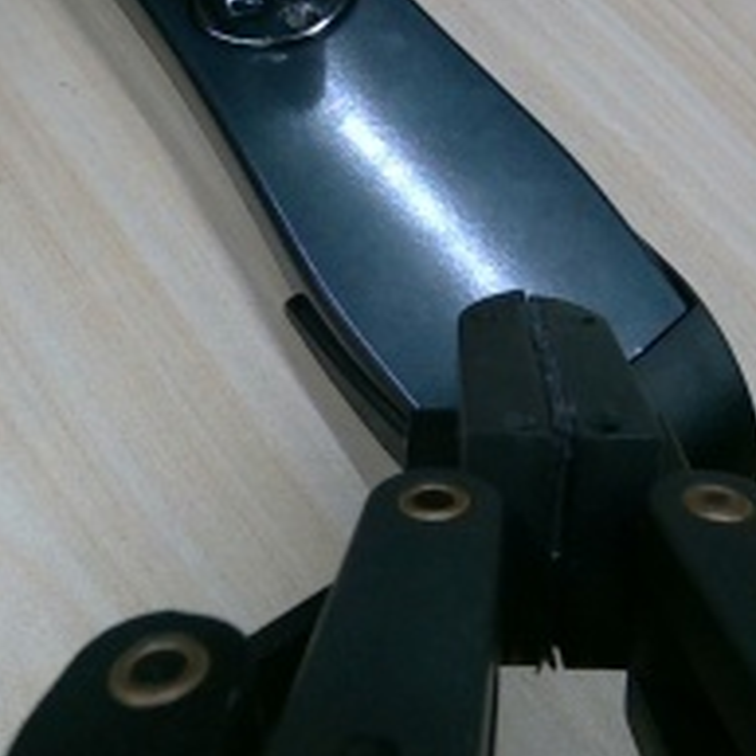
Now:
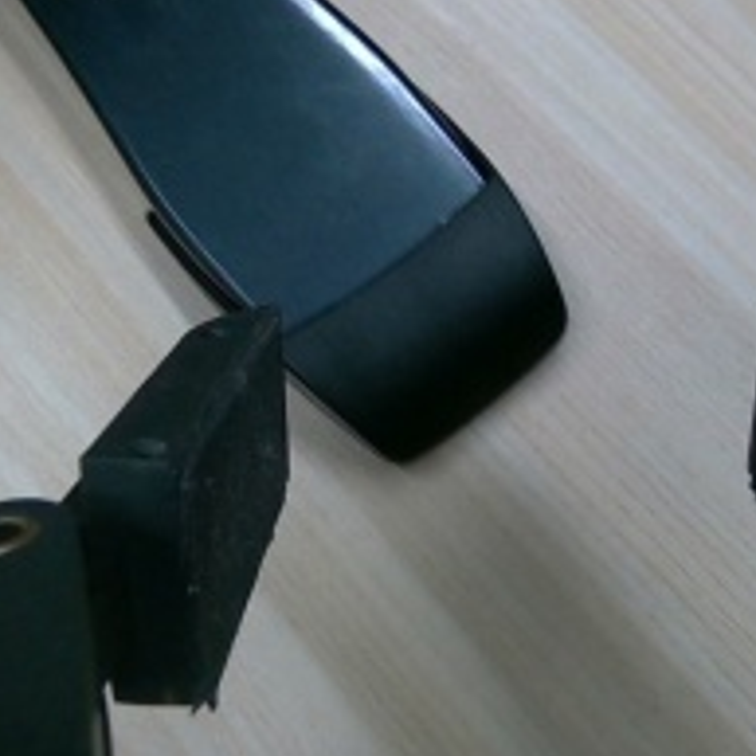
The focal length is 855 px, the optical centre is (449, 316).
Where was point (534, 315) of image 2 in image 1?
[726, 458]
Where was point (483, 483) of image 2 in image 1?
hidden
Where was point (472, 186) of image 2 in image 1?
[672, 311]
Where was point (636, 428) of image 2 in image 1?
out of view
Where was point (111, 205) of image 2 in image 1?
[239, 280]
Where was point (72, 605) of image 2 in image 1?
on the gripper
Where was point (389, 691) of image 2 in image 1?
out of view
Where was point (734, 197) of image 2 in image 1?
out of view
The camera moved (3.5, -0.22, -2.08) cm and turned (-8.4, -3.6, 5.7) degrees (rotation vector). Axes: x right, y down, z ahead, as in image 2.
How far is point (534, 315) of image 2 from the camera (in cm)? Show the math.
Same point in image 1: (726, 458)
Lens distortion: small
Without the rotation = (726, 458) rotated by (8.4, 3.6, -5.7) degrees = (790, 302)
Shift in x = 790 − 534 = 256 px
Pixels from centre = 790 − 449 = 341 px
Depth = (focal length × move right − pixels from centre × move ahead) ÷ shift = (855 × 3.5 − 341 × (-2.08)) ÷ 256 = (2992.5 − (-709.28)) ÷ 256 = 3701.78 ÷ 256 = 14.5 cm
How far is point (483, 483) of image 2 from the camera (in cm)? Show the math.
Same point in image 1: hidden, so can't triangulate
Depth ≈ 14.0 cm
